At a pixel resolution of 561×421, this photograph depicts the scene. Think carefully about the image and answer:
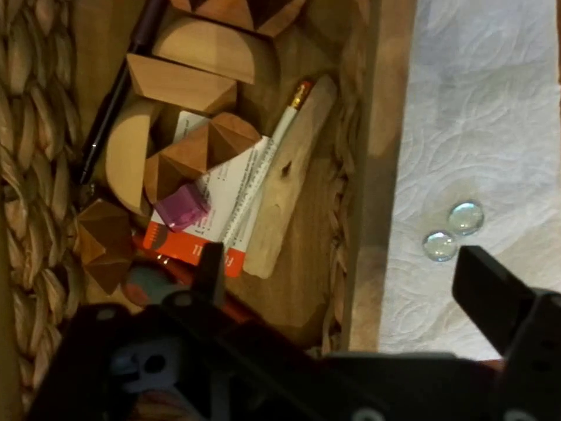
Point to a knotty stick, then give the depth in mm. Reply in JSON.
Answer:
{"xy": [281, 204], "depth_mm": 254}

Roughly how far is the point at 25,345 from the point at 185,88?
16.7 cm

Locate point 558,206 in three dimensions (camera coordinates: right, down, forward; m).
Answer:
(0.157, -0.002, 0.251)

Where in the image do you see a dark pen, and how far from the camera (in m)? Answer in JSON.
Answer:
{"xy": [106, 117], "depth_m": 0.250}

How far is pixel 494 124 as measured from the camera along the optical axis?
0.809 feet

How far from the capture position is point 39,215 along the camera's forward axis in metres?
0.235

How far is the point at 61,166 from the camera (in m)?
0.247

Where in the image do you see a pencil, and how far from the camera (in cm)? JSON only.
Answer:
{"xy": [284, 130], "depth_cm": 24.6}

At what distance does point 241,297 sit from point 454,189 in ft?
0.482

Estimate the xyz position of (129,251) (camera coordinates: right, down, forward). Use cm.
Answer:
(-9.4, 2.5, 26.1)

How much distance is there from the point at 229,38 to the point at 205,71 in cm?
2.1

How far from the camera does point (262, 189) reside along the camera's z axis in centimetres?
25.3

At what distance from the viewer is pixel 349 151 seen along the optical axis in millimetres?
239

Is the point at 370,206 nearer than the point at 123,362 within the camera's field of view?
No

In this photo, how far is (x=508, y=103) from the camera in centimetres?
24.4

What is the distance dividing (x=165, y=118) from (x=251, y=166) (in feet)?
0.192

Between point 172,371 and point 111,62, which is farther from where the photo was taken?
point 111,62

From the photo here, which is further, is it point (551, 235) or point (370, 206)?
point (551, 235)

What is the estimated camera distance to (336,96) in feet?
0.807

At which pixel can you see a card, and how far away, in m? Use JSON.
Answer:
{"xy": [226, 193], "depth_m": 0.259}

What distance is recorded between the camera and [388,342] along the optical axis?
282 mm

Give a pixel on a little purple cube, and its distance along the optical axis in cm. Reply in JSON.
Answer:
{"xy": [182, 206], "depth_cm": 24.9}
